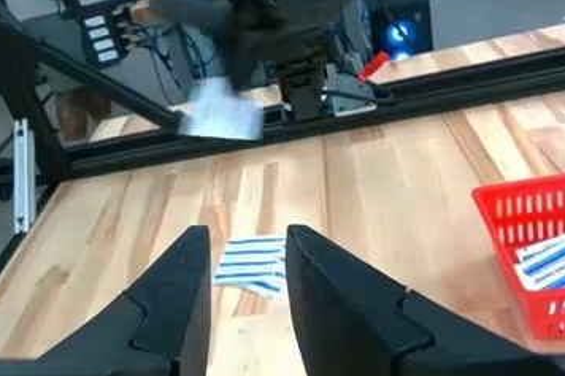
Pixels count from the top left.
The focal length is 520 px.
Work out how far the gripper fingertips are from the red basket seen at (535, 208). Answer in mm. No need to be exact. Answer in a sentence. It's 374 millimeters.
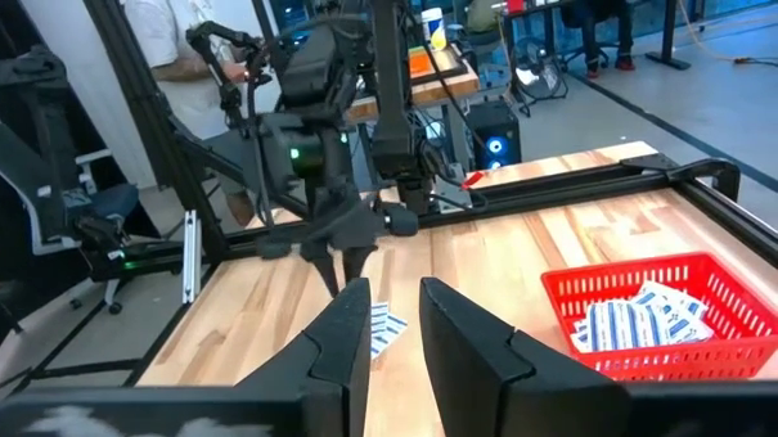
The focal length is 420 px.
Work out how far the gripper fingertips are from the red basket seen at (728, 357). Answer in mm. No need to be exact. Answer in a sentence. It's 348 millimeters.
